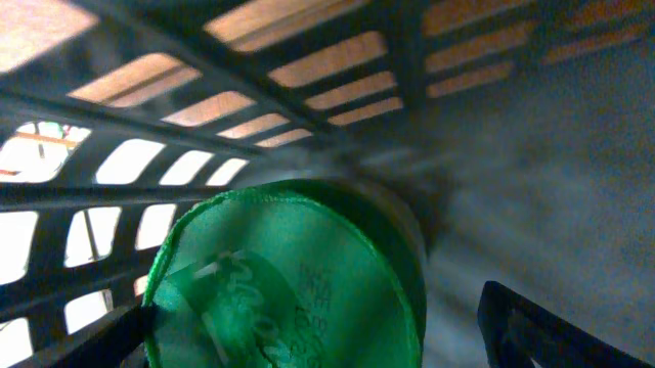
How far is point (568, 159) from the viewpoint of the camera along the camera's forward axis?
0.424ft

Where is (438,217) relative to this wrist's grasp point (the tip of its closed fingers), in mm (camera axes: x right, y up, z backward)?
(48, 20, -48)

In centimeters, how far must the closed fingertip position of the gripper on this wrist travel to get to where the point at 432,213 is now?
7.0

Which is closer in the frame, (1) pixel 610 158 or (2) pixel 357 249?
(2) pixel 357 249

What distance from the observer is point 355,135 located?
152 mm

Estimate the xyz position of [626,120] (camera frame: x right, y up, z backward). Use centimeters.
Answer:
(11.2, 2.4, -12.3)

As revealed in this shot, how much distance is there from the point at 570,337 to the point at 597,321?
8.9 centimetres

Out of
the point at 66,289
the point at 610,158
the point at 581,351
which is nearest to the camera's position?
the point at 581,351

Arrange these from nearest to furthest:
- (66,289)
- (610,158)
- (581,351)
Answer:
(581,351) → (66,289) → (610,158)

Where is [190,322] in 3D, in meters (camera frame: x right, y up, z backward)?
(-0.032, -0.032, -0.077)

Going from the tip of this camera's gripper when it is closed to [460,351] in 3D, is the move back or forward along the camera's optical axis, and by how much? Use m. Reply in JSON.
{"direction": "forward", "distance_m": 0.048}

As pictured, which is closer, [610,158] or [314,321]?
[314,321]

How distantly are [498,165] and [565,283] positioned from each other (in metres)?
0.05

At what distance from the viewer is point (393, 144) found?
145mm

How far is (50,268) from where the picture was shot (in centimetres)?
9.5

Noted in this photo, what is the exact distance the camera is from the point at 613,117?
124 millimetres

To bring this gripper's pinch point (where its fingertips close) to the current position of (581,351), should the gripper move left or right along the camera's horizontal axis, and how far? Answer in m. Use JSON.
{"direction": "right", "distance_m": 0.047}

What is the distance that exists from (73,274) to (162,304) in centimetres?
4.5

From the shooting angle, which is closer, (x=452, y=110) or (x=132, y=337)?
(x=132, y=337)

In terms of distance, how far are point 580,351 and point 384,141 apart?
0.331 feet

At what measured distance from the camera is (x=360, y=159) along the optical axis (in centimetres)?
14.9

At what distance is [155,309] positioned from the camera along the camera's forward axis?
0.260 ft

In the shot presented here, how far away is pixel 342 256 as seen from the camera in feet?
0.24

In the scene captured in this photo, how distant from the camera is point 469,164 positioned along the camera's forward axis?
139 mm

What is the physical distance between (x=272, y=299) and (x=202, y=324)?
0.02 metres

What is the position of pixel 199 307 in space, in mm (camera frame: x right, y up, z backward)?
(-30, -28, -77)
